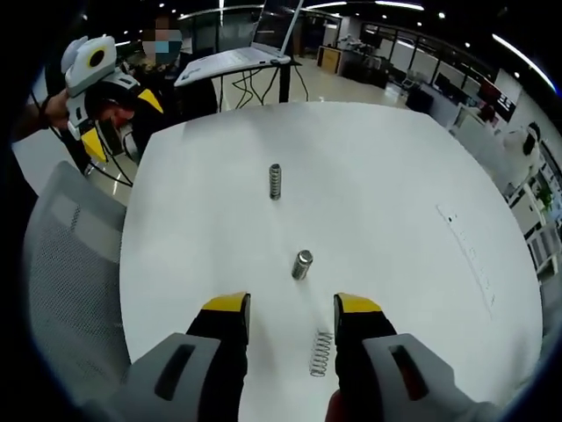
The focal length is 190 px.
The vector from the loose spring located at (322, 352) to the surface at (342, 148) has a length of 14.0 in.
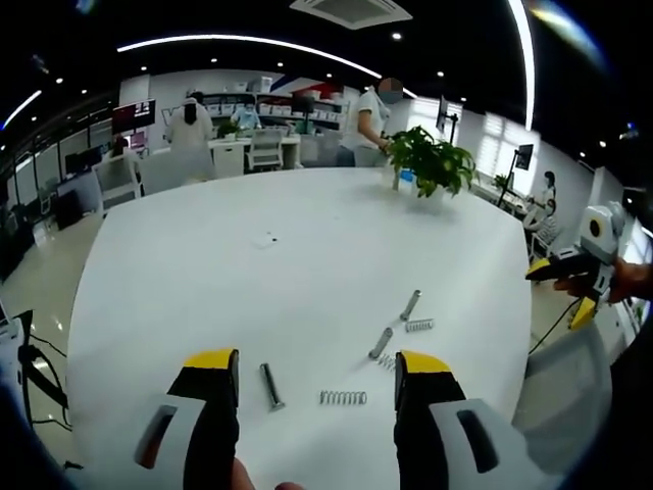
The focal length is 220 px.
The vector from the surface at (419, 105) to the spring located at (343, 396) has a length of 264.3 in.
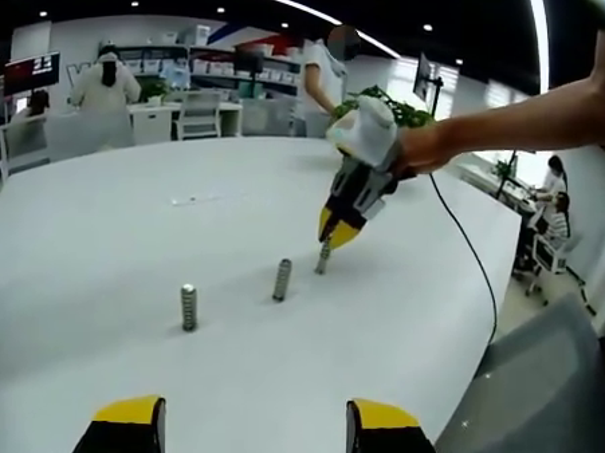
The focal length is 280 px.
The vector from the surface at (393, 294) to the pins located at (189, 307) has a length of 11.7 in.
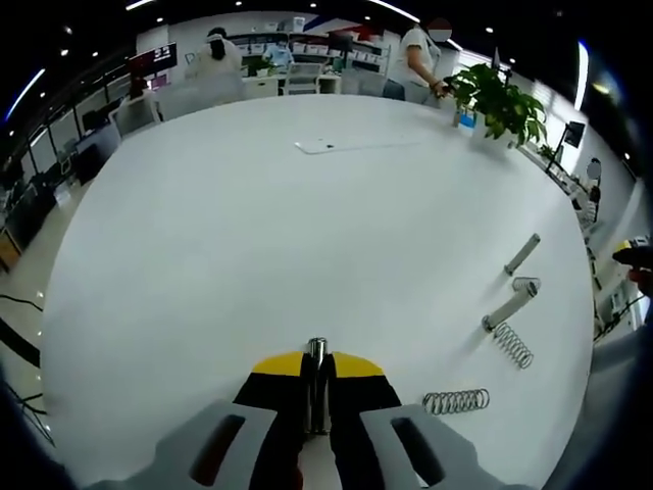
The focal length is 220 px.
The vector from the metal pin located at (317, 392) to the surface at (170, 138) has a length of 23.4 in.
